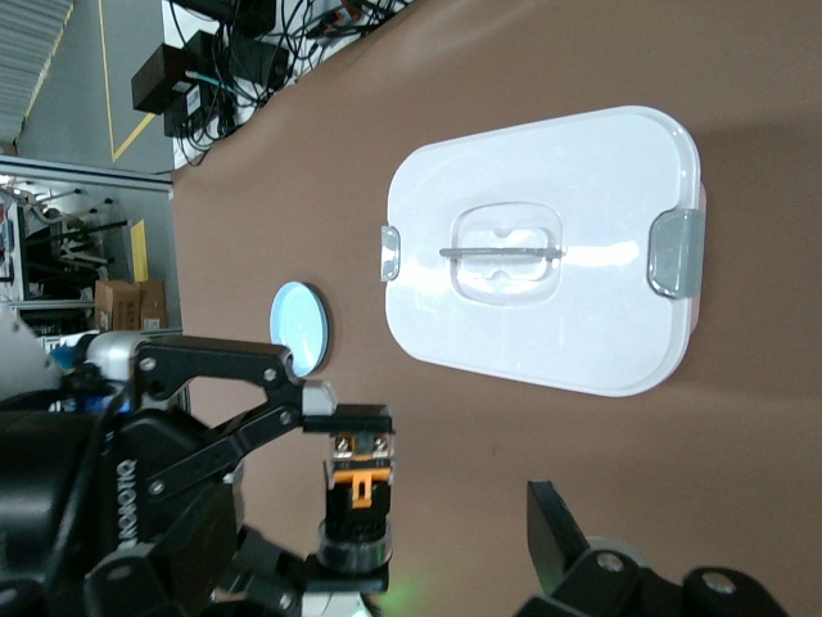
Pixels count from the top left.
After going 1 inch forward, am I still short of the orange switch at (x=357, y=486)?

Yes

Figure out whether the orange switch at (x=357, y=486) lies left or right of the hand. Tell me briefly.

Left, judging by the image.

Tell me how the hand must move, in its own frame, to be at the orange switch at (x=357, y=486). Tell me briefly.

Shift 0.6 inches left, 1.1 inches down and 2.5 inches forward.

